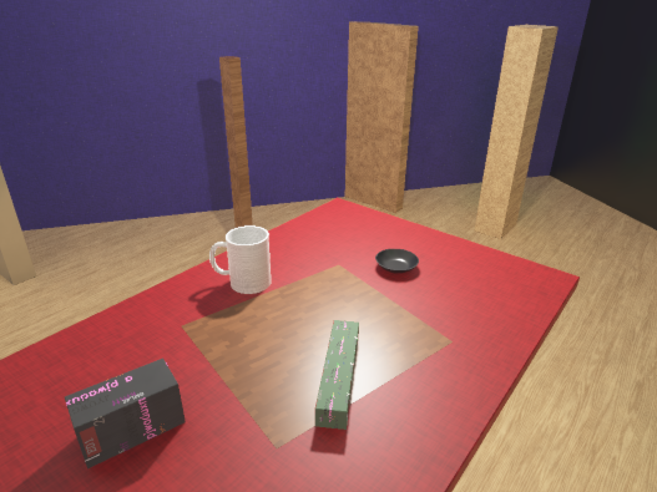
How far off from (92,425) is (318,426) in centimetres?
28.7

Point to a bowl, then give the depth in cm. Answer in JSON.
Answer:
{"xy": [397, 260], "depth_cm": 107.8}

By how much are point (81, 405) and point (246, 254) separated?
0.387m

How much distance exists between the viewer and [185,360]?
2.628 feet

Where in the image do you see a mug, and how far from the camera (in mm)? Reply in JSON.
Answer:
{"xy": [246, 259], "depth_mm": 931}

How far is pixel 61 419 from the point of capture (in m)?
0.697

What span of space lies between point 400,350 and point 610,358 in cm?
178.2

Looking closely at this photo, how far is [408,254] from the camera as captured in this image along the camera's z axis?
1.078 meters

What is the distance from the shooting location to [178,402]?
0.668 metres

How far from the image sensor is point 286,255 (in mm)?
1103

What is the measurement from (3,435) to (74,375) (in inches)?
4.72

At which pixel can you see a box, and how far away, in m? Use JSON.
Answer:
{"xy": [337, 376], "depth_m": 0.717}

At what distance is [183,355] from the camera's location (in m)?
0.811

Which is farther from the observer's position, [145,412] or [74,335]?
[74,335]

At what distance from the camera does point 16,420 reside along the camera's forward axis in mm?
696

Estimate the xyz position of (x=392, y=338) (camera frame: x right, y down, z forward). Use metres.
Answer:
(0.113, 0.164, 0.849)

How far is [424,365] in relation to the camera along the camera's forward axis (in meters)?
0.788

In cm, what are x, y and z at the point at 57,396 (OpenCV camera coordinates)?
(-40.1, 22.4, 73.4)

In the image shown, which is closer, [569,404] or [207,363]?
[207,363]
